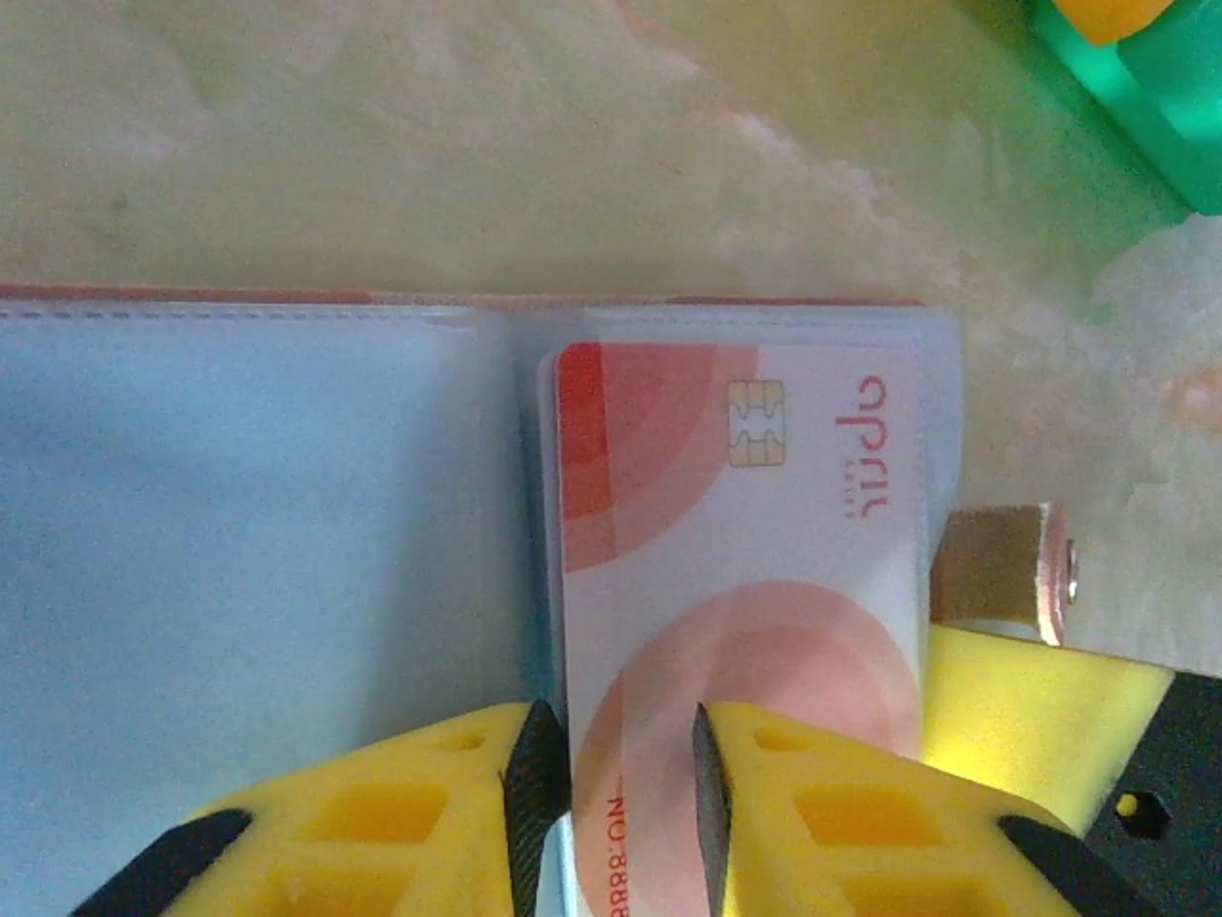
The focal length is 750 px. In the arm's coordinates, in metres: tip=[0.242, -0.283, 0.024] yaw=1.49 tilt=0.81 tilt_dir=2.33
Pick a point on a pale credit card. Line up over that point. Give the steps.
Pale credit card: pixel (764, 554)
Spot straight below the gripper: (619, 692)
Error right in the image ≈ 0.018 m
Error up in the image ≈ 0.017 m
Image right, in the arm's axes = (cos(yaw), sin(yaw)) = (cos(1.49), sin(1.49)) = (0.081, 0.997)
Image up, in the arm's axes = (-sin(yaw), cos(yaw)) = (-0.997, 0.081)
Move = error right · image right + error up · image up = 0.018 · (0.081, 0.997) + 0.017 · (-0.997, 0.081) = (-0.015, 0.019) m
New position = tip + move = (0.242, -0.283) + (-0.015, 0.019) = (0.227, -0.264) m
Length of the move = √((-0.015)² + 0.019²) = 0.024 m
Lined up already (within 0.02 m)? 0.024 ≥ 0.02, so no
